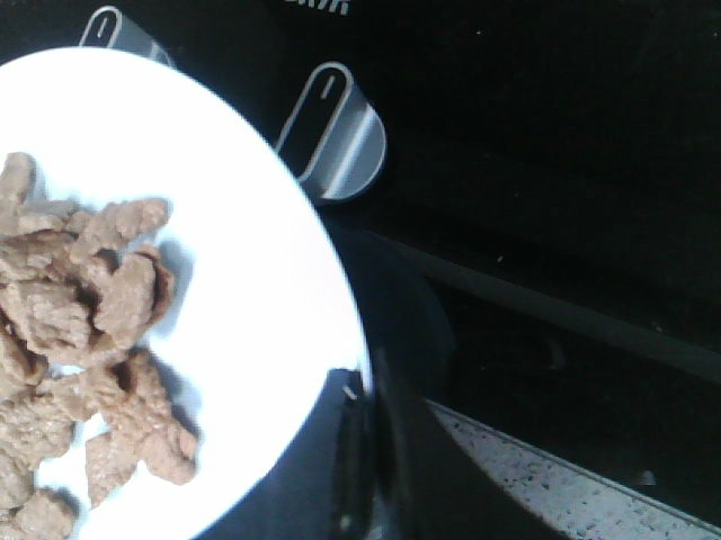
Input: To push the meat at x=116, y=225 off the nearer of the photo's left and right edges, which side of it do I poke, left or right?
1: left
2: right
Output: 2
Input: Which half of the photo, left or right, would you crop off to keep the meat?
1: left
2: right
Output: 2
